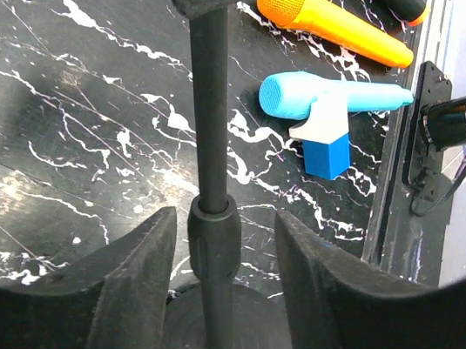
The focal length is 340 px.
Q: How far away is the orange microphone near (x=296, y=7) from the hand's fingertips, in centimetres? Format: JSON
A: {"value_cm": 25.5}
